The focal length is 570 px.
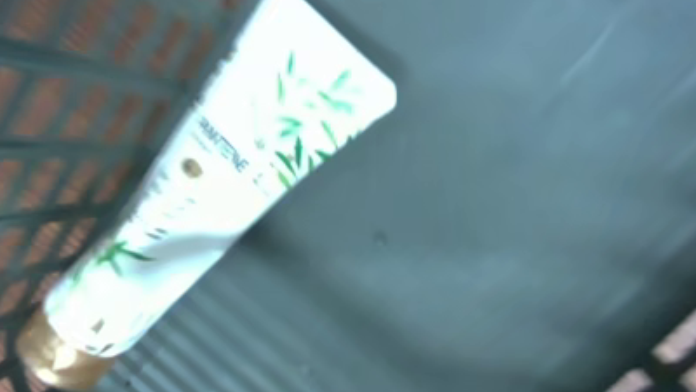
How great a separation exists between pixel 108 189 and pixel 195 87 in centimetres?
6.4

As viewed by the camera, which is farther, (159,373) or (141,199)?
(159,373)

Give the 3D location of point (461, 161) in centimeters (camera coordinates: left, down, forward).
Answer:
(-5.1, -1.5, 26.1)

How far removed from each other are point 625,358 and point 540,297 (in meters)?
0.043

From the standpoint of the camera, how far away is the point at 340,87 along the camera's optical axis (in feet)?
0.803

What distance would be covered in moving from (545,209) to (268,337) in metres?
0.148

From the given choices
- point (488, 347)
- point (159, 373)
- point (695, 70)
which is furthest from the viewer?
point (159, 373)

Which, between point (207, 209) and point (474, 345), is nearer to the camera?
point (207, 209)

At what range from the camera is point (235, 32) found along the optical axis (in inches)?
9.99

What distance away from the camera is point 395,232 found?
269 millimetres

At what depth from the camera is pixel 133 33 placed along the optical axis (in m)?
0.205

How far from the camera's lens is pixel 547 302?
0.262 meters

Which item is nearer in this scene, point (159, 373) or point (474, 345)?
point (474, 345)

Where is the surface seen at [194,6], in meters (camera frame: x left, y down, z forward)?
(0.062, -0.075, 0.225)

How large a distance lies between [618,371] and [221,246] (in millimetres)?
188

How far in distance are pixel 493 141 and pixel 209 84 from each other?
12.9 cm

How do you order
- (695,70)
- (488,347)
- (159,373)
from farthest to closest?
(159,373) → (488,347) → (695,70)

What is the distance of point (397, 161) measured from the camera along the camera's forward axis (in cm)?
26.5

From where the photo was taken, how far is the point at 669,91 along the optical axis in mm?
244

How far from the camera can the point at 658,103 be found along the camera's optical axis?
24.5 cm

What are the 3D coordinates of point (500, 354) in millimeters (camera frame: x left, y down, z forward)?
(-71, 75, 268)

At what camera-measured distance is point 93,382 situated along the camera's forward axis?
271mm

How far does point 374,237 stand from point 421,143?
0.161 feet
